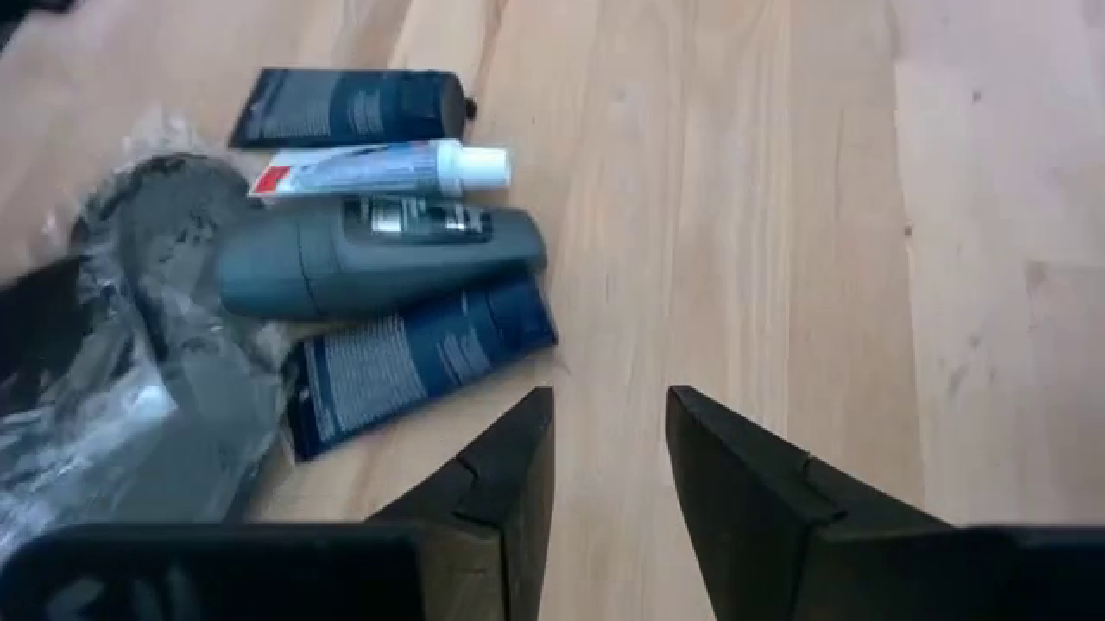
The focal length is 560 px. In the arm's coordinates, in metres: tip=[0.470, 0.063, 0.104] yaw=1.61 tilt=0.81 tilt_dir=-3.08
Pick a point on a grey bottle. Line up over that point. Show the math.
Grey bottle: at (373, 259)
Spot straight below the gripper: (594, 485)
Error right in the image ≈ -0.072 m
Error up in the image ≈ 0.065 m
Image right, in the arm's axes = (cos(yaw), sin(yaw)) = (cos(1.61), sin(1.61)) = (-0.039, 0.999)
Image up, in the arm's axes = (-sin(yaw), cos(yaw)) = (-0.999, -0.039)
Move = error right * image right + error up * image up = -0.072 * (-0.039, 0.999) + 0.065 * (-0.999, -0.039) = (-0.062, -0.074) m
Target = tip + move = (0.470, 0.063) + (-0.062, -0.074) = (0.408, -0.011) m
Length of the move = sqrt((-0.062)^2 + (-0.074)^2) = 0.097 m
Lined up already (within 0.02 m)? 0.097 >= 0.02, so no
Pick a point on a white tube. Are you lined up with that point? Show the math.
White tube: at (384, 169)
Spot straight below the gripper: (594, 485)
Error right in the image ≈ -0.080 m
Error up in the image ≈ 0.115 m
Image right, in the arm's axes = (cos(yaw), sin(yaw)) = (cos(1.61), sin(1.61)) = (-0.039, 0.999)
Image up, in the arm's axes = (-sin(yaw), cos(yaw)) = (-0.999, -0.039)
Move = error right * image right + error up * image up = -0.080 * (-0.039, 0.999) + 0.115 * (-0.999, -0.039) = (-0.112, -0.084) m
Target = tip + move = (0.470, 0.063) + (-0.112, -0.084) = (0.358, -0.021) m
Length of the move = sqrt((-0.112)^2 + (-0.084)^2) = 0.140 m
Lined up (within 0.02 m)? 0.140 >= 0.02, so no
